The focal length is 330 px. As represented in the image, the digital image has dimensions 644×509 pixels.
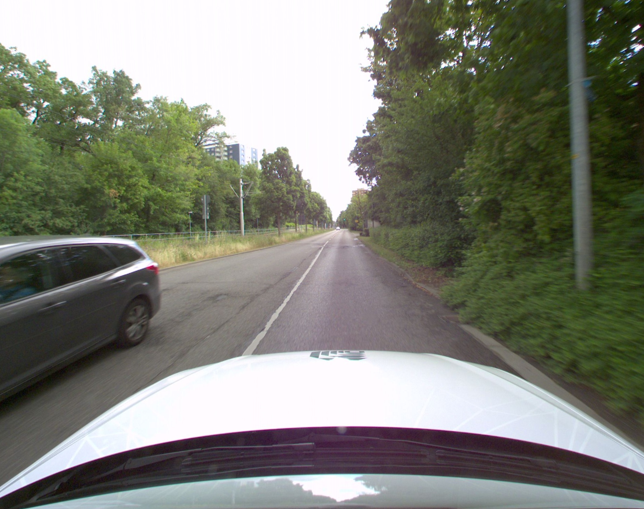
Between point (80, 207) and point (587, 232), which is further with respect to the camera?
point (80, 207)

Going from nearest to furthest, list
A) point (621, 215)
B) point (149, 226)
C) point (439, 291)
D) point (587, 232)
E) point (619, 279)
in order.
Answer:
point (619, 279) → point (587, 232) → point (621, 215) → point (439, 291) → point (149, 226)

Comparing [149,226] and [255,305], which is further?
[149,226]

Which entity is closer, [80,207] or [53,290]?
[53,290]

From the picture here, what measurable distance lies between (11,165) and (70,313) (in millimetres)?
34555

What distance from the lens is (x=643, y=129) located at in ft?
15.1

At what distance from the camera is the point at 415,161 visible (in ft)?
41.1

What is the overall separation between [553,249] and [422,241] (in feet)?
19.8

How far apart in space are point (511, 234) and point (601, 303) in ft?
8.33

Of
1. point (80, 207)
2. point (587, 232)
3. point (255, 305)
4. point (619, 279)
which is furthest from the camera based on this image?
point (80, 207)

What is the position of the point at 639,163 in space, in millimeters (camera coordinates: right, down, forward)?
(4718, -1330, 4697)

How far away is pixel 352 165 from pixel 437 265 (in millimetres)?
21381

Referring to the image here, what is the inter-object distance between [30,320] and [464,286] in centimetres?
587

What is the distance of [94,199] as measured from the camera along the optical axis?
33250 millimetres

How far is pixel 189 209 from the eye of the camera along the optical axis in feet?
149

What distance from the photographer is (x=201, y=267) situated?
44.2ft

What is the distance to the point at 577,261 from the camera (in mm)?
3909

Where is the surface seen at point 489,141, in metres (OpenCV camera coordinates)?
(2.95, -1.96, 5.60)

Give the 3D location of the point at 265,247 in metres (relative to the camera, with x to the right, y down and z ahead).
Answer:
(-4.27, -0.62, 25.62)

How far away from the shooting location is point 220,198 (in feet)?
177

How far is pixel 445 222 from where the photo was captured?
1012 centimetres

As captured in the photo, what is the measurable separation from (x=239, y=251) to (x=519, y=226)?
17909 millimetres

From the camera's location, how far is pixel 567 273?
425 cm
